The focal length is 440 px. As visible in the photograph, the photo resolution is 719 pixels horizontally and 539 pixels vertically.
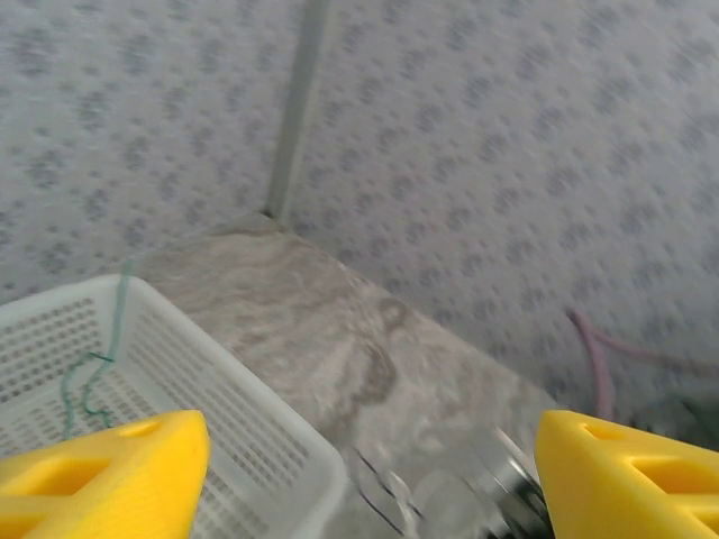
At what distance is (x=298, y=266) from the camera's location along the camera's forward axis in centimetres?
78.0

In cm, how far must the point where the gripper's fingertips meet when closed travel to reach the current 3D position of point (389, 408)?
52.1

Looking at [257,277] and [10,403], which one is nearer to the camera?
[10,403]

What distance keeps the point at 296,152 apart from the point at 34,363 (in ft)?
1.86

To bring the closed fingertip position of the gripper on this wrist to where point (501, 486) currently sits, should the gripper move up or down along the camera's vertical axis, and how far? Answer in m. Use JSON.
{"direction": "down", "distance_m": 0.079}

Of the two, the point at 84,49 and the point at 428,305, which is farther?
the point at 428,305

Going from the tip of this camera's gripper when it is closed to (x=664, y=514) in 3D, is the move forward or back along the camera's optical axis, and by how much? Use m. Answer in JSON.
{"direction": "back", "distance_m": 0.037}

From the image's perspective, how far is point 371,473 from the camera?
1.662ft

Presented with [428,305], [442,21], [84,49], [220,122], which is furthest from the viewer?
[428,305]

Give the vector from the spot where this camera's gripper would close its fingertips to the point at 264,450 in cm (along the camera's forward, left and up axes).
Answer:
(33.4, 9.9, -14.1)

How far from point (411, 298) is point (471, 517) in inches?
16.92

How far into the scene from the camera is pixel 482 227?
73.8cm

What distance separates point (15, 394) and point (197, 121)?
42.6 cm

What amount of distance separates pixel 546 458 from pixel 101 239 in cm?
68.1

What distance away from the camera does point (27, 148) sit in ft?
1.57

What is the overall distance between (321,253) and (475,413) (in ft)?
1.30

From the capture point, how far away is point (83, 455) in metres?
0.07

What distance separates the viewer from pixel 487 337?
809mm

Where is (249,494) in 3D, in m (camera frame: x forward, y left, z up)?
(0.437, 0.115, -0.224)

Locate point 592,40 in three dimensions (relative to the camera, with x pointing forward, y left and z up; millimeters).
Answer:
(570, -298, 300)

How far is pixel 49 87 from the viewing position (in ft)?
1.53

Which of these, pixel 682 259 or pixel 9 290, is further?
pixel 682 259

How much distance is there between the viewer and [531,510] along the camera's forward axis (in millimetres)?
226

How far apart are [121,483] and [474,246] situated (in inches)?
28.80

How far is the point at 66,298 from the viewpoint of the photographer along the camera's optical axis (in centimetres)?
44.6

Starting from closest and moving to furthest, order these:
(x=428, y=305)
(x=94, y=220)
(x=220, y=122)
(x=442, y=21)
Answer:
(x=94, y=220), (x=442, y=21), (x=220, y=122), (x=428, y=305)

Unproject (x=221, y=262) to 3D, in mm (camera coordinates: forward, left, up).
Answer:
(729, 237, 13)
